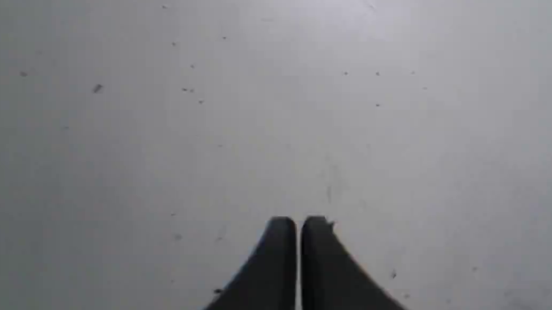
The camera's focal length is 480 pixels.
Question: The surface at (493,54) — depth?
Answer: It's about 245mm away.

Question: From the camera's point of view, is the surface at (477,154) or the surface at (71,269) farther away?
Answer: The surface at (477,154), by depth.

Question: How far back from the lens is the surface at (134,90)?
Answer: It's about 214mm away.

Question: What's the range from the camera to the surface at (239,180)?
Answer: It's 225mm away.

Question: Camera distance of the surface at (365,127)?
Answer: Around 235mm.

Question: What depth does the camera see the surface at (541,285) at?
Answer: Looks like 260mm.

